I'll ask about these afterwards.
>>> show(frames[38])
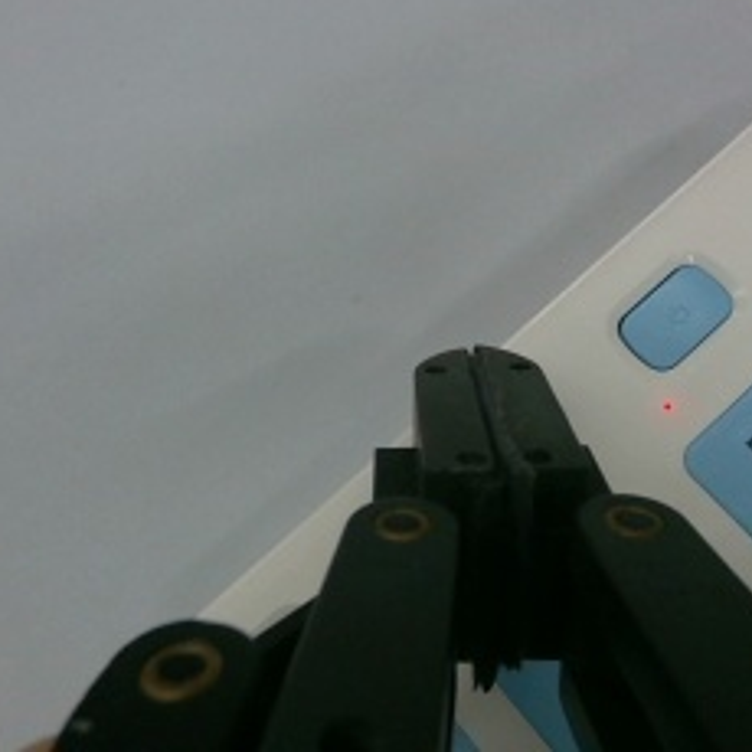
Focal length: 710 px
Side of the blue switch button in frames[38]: right.
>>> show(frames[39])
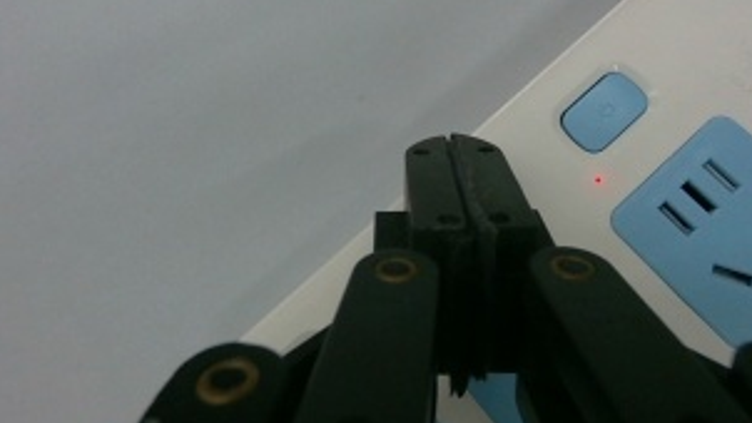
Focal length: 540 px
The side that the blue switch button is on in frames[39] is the right.
